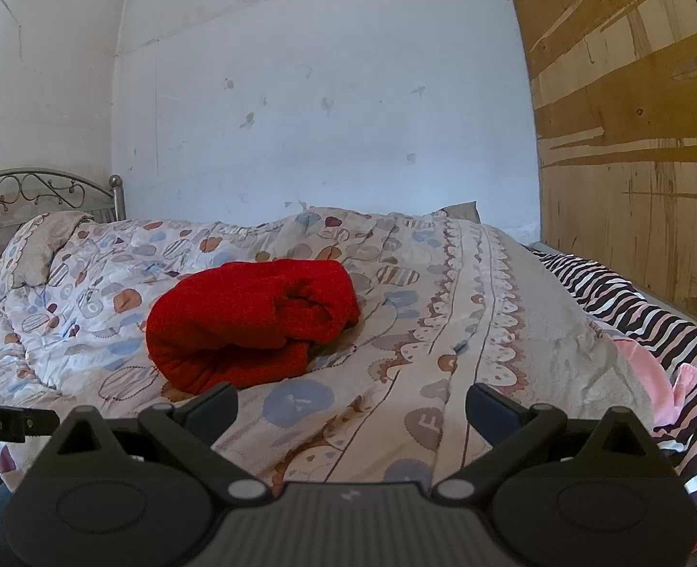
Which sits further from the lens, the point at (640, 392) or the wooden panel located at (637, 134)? The more distant is the wooden panel located at (637, 134).
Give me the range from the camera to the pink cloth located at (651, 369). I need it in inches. Roughly 10.6 in from the viewpoint.
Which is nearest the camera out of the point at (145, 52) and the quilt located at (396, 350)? The quilt located at (396, 350) is nearer the lens.
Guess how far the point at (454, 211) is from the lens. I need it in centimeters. I'd estimate 135.1 cm.
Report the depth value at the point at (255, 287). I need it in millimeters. It's roughly 404 mm from the lens.
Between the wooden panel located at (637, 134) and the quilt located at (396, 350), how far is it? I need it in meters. Around 0.896 m.
